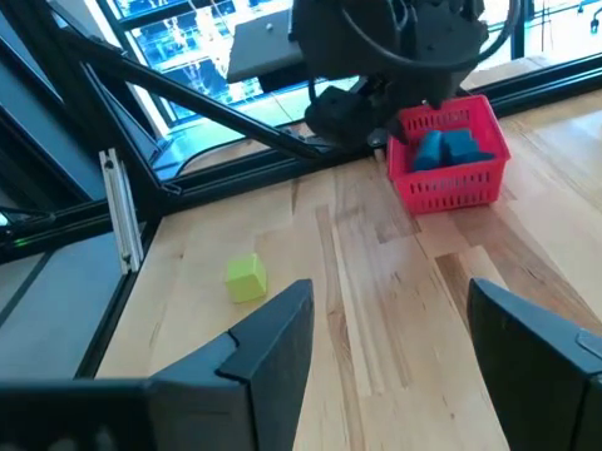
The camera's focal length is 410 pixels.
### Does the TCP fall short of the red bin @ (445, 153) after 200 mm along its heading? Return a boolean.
true

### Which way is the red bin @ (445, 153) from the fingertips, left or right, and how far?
88 mm to the right

